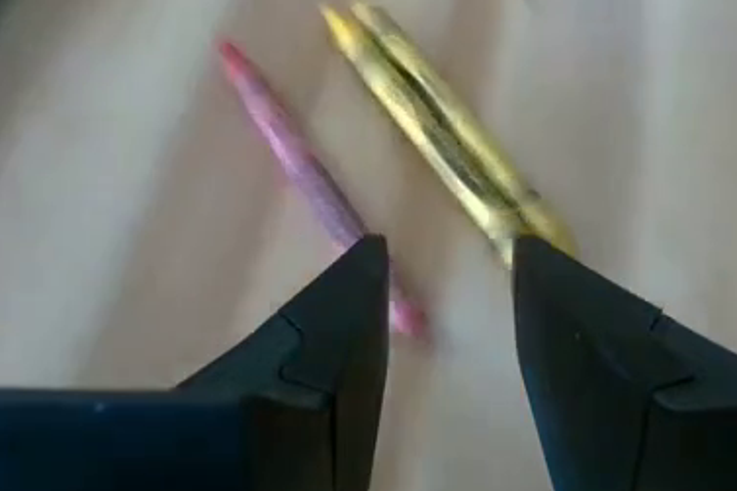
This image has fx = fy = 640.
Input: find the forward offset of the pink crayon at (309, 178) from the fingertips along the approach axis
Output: 55 millimetres ahead.
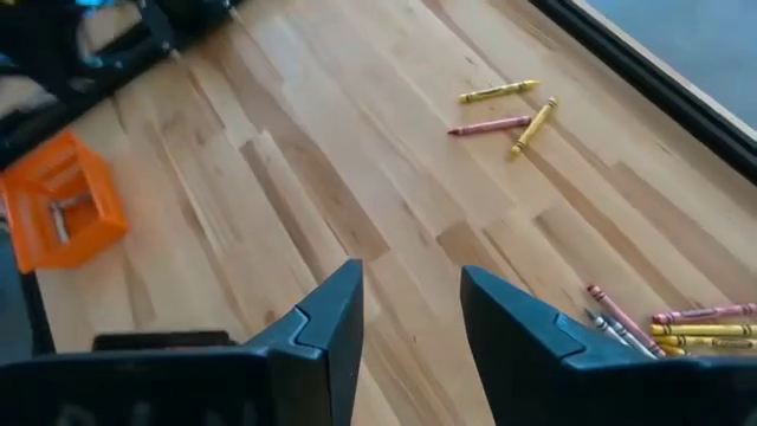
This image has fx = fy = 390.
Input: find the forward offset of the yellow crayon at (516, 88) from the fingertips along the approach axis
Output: 371 millimetres ahead.
